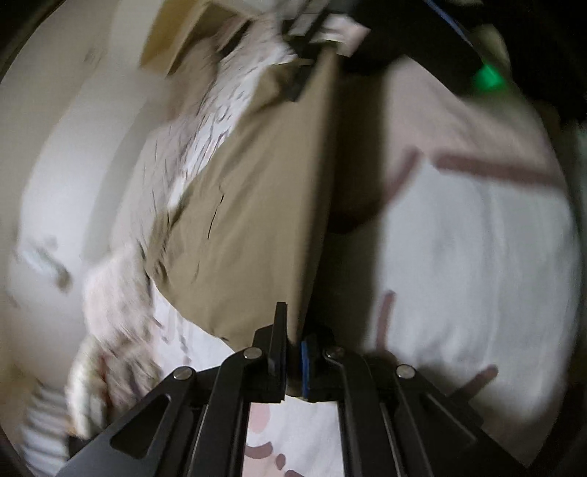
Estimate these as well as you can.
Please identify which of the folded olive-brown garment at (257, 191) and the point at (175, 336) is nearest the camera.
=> The folded olive-brown garment at (257, 191) is closer.
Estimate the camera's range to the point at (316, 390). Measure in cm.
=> The point at (316, 390) sits about 6.4 cm away.
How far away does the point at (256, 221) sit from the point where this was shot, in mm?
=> I'd estimate 174 mm.
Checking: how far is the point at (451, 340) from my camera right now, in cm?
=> The point at (451, 340) sits about 6.8 cm away.
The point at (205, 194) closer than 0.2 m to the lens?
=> no
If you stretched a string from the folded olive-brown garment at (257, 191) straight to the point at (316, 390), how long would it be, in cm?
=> It comes to 15.7 cm.
